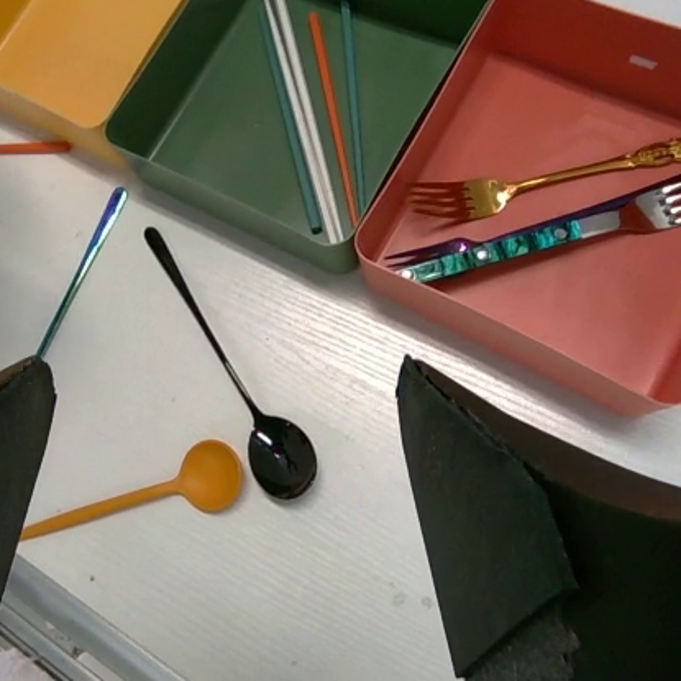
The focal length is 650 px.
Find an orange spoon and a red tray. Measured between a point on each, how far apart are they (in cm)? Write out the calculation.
Orange spoon: pixel (209, 479), depth: about 38.6 cm
Red tray: pixel (566, 79), depth: about 42.0 cm
Gap across the image: about 34.4 cm
Depth gap = 42.0 - 38.6 = 3.4 cm
Straight-line distance = sqrt(gap across the image^2 + depth gap^2) = sqrt(34.4^2 + 3.4^2) = 34.6 cm
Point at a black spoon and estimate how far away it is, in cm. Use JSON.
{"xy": [281, 455], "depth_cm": 37.3}
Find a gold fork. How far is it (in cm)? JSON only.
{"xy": [465, 201], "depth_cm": 40.6}
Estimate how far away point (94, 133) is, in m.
0.429
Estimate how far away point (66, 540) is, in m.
0.404
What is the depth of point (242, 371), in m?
0.412
